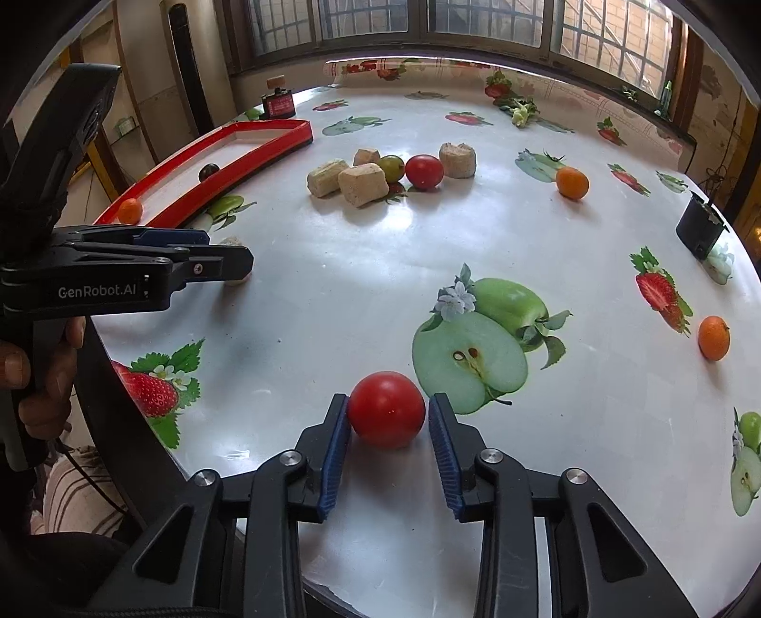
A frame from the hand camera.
What's the range from the camera to the round red tomato?
=> about 4.0 in
Does a 2.6 in opening suffice to grasp the round red tomato across its width?
=> yes
